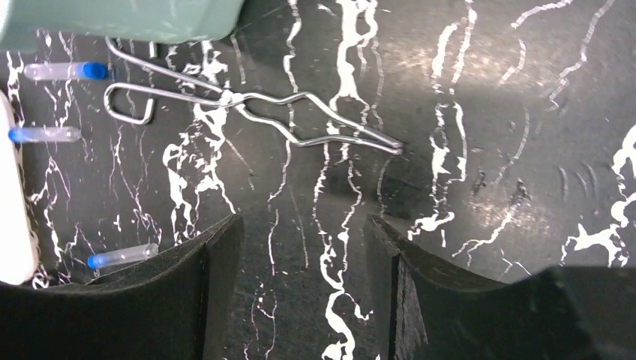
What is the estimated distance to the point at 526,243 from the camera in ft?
0.599

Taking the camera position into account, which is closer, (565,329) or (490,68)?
(565,329)

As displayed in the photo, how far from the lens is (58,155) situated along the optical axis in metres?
0.302

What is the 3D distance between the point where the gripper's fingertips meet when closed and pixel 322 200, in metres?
0.072

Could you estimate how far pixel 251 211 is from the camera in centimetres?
24.2

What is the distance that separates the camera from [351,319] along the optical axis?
235 mm

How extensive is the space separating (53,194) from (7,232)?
9.4 cm

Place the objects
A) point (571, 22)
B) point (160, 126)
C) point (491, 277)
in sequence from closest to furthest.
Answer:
1. point (571, 22)
2. point (491, 277)
3. point (160, 126)

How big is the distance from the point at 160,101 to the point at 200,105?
0.121 feet

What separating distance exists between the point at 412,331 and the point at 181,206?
23.3cm

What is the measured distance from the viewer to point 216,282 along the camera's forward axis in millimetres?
109

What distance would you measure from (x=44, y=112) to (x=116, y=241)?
13.4cm

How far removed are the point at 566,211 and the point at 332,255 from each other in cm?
14.0

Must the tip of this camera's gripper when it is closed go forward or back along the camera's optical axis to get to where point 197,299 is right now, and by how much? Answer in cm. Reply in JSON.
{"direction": "back", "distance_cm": 5.6}

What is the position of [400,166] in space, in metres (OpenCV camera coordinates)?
(0.050, -0.010, 0.197)

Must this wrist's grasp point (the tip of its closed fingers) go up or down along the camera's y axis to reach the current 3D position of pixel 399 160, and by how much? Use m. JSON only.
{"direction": "up", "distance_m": 0.032}

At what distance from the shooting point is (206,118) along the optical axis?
23.6 centimetres

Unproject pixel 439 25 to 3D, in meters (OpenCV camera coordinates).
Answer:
(0.064, -0.084, 0.172)

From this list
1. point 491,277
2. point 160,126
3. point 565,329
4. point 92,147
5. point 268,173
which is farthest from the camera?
point 92,147

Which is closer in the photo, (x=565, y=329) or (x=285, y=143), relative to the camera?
(x=565, y=329)

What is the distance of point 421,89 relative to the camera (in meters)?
0.182

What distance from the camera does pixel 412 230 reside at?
204mm

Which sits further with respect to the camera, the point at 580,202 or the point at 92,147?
the point at 92,147

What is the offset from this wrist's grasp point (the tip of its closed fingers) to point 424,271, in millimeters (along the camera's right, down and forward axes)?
(34, 4, -69)

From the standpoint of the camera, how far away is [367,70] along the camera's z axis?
190 millimetres

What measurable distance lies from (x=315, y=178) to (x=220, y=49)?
10.9cm

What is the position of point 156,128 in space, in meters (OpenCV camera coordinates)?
(-0.128, -0.043, 0.254)
